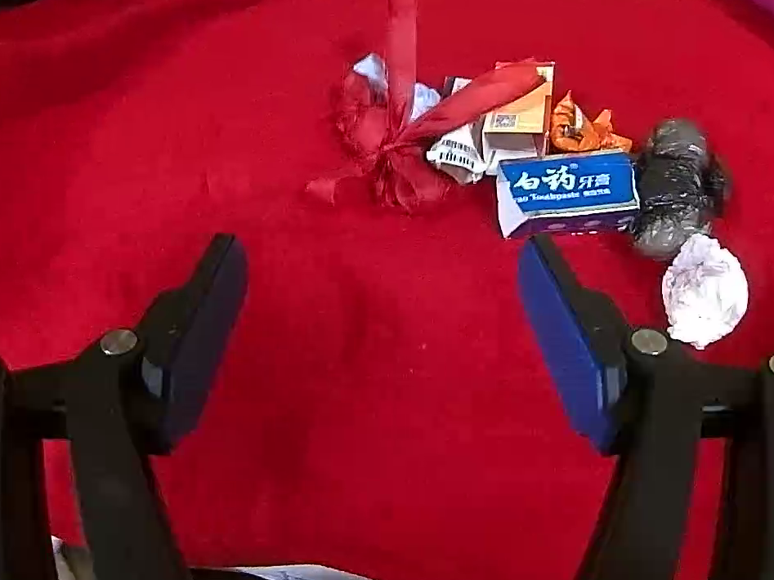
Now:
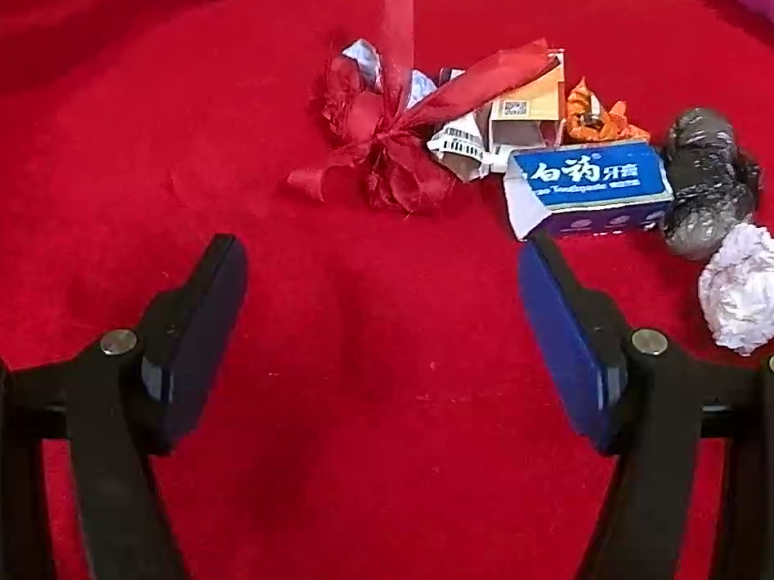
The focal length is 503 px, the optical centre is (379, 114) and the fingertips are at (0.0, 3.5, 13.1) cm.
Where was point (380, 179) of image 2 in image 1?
[385, 185]
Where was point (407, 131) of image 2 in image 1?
[409, 143]
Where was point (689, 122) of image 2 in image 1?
[664, 134]
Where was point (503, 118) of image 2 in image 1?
[495, 131]
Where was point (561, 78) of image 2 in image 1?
[549, 91]
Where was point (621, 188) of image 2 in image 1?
[593, 196]
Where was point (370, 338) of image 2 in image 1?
[372, 336]
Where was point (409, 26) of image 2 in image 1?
[412, 47]
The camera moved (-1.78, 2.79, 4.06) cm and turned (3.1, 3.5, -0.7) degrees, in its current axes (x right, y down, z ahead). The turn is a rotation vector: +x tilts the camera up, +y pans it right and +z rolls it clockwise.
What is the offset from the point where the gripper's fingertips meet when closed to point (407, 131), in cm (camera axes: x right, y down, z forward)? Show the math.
In image 1: (409, 143)
Lens distortion: small
Corrected for the turn = (409, 143) rotated by (-3.1, -3.5, 0.7) degrees = (378, 171)
Parallax in y = 171 − 131 = 40 px
Pixels from centre = 171 − 114 = 57 px
Depth = (focal length × move down − pixels from centre × move ahead) / parallax = (503 × 2.79 − 57 × 4.06) / 40 = (1403.37 − 231.42) / 40 = 1171.95 / 40 = 29.3 cm
Right of the camera = (x − centre x) × depth / focal length = (407 − 379) × 29.3 / 503 = 1.6 cm
Down from the camera = (y − centre y) × depth / focal length = (131 − 114) × 29.3 / 503 = 1.0 cm
Offset = (right, down, depth) − fingertips = (1.6, 1.0, 29.3) − (0.0, 3.5, 13.1) = (1.6, -2.5, 16.2) cm
If I closed now, would that point be between the fingertips? no
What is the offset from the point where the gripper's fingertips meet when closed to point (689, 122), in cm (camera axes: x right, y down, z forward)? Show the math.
In image 1: (664, 134)
Lens distortion: too large to triangulate
Depth ≈ 28.0 cm
Right of the camera ≈ 20.0 cm
Down from the camera ≈ 0.5 cm
Offset = (right, down, depth) − fingertips = (20.0, 0.5, 28.0) − (0.0, 3.5, 13.1) = (20.0, -3.0, 14.9) cm
If I closed now, would that point be between the fingertips? no
